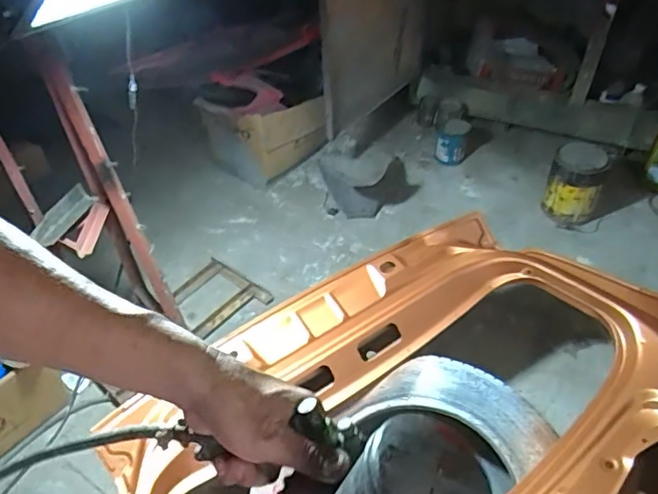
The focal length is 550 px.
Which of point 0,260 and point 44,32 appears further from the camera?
point 44,32

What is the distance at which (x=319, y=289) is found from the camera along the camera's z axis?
1.209 meters

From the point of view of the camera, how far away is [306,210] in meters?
1.807

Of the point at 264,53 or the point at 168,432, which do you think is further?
the point at 264,53

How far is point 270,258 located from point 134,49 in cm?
94.8

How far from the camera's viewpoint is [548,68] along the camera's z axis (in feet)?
6.675

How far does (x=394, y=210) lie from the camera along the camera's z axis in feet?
5.896

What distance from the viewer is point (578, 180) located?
5.355ft

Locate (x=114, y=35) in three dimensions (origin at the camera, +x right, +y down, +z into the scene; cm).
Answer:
(-70.2, -69.6, 184.0)

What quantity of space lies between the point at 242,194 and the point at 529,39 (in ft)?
4.564

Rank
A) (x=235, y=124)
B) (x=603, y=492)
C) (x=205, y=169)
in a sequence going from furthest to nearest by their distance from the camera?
(x=205, y=169) > (x=235, y=124) > (x=603, y=492)

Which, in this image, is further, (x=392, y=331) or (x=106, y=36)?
(x=106, y=36)

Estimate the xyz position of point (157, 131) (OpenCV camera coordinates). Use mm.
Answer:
(-574, -385, 1870)

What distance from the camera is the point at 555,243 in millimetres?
1698

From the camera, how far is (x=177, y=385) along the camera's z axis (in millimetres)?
404

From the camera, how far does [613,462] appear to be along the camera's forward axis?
928mm

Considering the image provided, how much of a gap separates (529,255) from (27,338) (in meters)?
1.071

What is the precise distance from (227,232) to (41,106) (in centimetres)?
80.0

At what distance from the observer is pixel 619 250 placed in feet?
5.346

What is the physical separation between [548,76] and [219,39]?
119.5 centimetres

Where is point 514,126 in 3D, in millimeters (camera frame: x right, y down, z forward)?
(730, -472, 2131)

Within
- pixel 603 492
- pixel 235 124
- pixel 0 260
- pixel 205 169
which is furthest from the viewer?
pixel 205 169

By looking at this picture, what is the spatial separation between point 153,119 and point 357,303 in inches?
42.33
